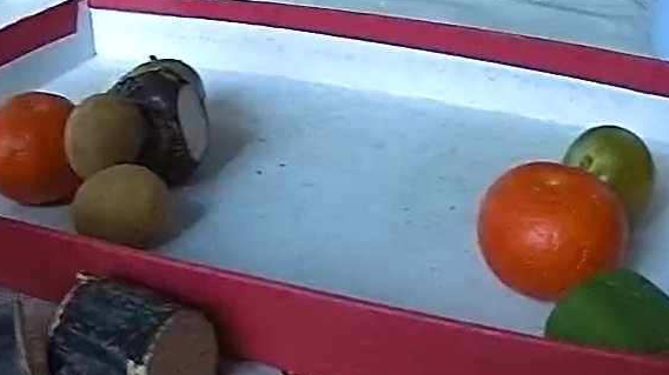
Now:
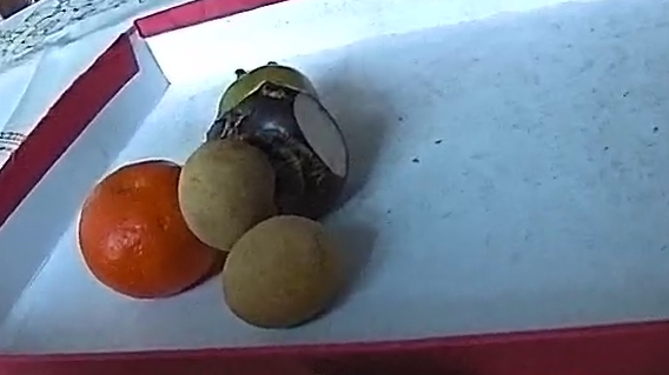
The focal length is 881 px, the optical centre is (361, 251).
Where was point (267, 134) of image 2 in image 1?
[151, 104]
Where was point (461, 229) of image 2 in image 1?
[269, 229]
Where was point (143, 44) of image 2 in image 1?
[87, 12]
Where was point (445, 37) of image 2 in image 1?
[326, 93]
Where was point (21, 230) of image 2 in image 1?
out of view
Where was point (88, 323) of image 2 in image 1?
out of view
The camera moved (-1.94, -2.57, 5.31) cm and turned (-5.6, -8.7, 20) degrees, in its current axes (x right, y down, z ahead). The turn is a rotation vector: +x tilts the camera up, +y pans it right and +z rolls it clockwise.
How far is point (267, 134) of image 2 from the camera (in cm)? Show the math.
Match in image 1: (151, 104)
Lens distortion: small
Corrected for the turn = (151, 104) rotated by (5.6, 8.7, -20) degrees = (232, 78)
Disparity in y = 78 - 134 = -56 px
Pixels from centre = 78 - 251 = -173 px
Depth = (focal length · move down - pixels from centre · move ahead) / disparity = (881 · (-2.57) - (-173) · 5.31) / (-56) = (-2264.17 - (-918.63)) / (-56) = -1345.54 / (-56) = 24.0 cm
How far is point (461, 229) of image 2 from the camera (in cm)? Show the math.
Match in image 1: (269, 229)
Lens distortion: small
Corrected for the turn = (269, 229) rotated by (5.6, 8.7, -20) degrees = (383, 154)
Disparity in x = 383 - 461 = -78 px
Pixels from centre = 383 - 361 = 22 px
Depth = (focal length · move right - pixels from centre · move ahead) / disparity = (881 · (-1.94) - 22 · 5.31) / (-78) = (-1709.14 - 116.82) / (-78) = -1825.96 / (-78) = 23.4 cm
